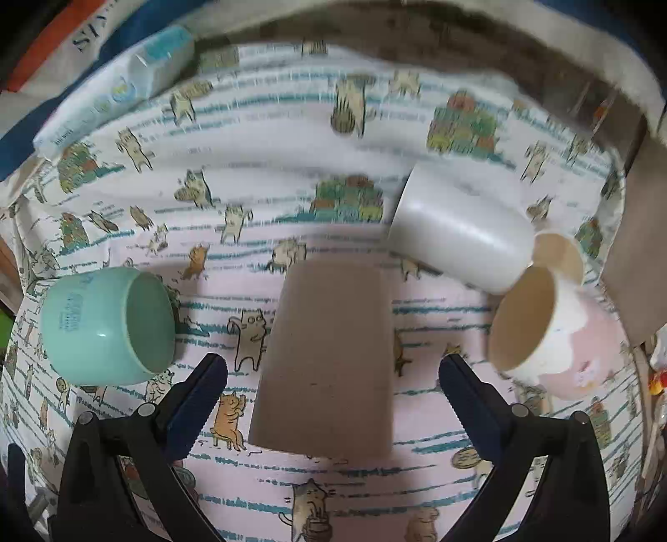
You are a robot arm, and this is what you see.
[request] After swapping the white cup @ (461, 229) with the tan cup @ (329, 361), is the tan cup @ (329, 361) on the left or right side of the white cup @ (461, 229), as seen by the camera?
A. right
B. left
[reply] A
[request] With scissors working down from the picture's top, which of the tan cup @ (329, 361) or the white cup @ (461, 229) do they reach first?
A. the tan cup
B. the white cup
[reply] B
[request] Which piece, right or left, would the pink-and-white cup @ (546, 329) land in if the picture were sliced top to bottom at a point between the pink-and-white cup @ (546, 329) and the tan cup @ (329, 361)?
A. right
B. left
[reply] A
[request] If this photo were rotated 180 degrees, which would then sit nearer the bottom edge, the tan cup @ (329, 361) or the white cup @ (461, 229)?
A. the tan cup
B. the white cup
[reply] B
